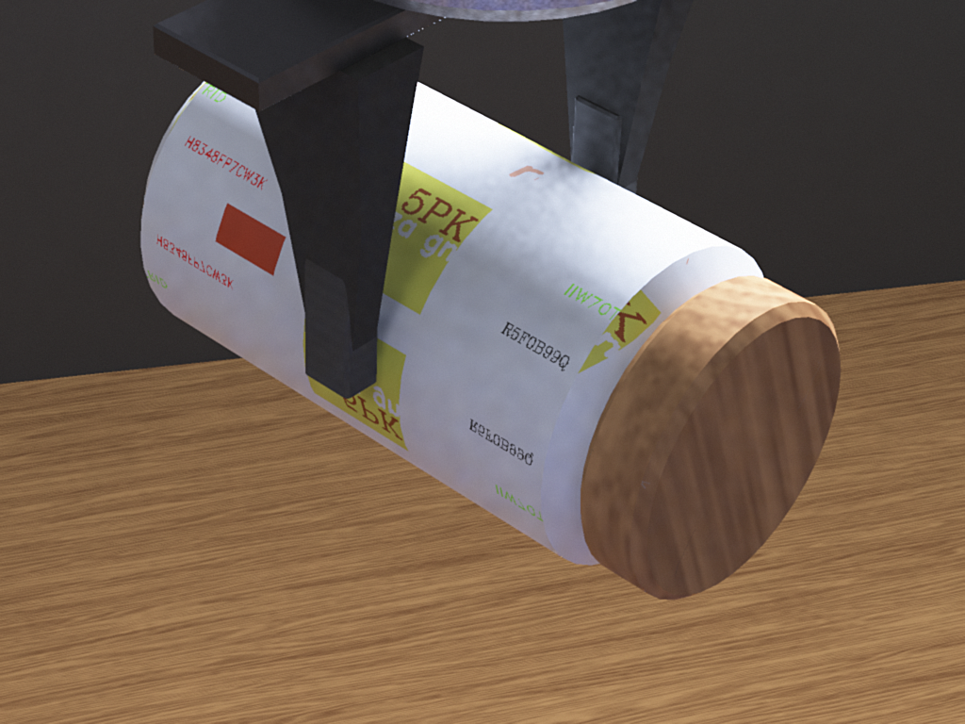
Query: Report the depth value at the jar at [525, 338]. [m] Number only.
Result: 0.44
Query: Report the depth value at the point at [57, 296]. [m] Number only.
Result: 2.93
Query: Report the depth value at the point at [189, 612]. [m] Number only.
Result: 2.50
